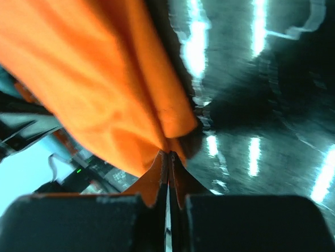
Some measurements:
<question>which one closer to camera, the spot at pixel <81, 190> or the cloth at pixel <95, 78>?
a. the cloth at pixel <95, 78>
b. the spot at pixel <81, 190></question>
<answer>a.</answer>
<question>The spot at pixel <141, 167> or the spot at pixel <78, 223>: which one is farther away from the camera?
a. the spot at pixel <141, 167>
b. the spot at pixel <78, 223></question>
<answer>a.</answer>
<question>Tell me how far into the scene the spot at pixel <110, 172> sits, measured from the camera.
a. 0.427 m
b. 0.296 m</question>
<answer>a.</answer>
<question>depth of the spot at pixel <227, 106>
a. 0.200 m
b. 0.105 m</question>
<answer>b.</answer>
